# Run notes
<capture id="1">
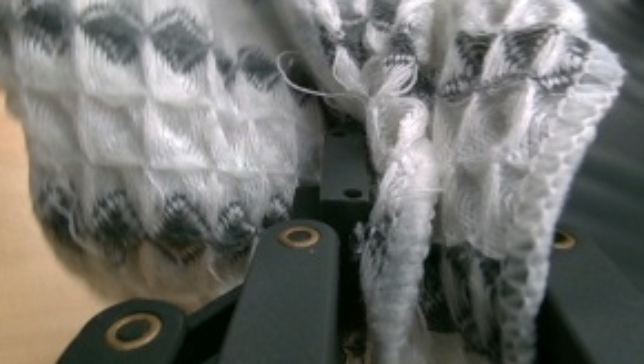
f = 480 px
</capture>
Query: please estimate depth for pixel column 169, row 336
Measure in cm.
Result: 6.0 cm.
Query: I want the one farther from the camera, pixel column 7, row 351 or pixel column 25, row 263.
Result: Pixel column 25, row 263.
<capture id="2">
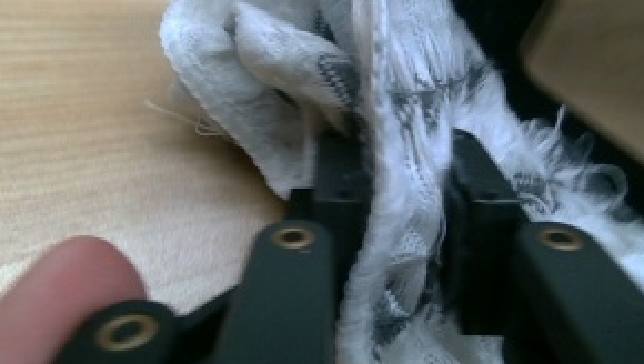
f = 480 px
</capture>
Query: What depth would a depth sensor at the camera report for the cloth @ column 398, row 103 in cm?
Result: 9.1 cm.
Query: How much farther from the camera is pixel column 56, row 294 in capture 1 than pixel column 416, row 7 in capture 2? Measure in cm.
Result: 12.2 cm.
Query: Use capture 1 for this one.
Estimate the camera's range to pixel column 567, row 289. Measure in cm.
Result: 6.2 cm.
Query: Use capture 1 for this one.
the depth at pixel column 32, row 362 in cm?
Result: 19.0 cm.
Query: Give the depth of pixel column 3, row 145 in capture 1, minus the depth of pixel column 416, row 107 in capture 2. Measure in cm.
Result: 18.9 cm.
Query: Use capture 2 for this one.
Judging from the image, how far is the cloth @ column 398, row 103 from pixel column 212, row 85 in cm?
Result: 4.1 cm.
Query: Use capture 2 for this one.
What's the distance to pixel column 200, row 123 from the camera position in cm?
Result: 10.3 cm.
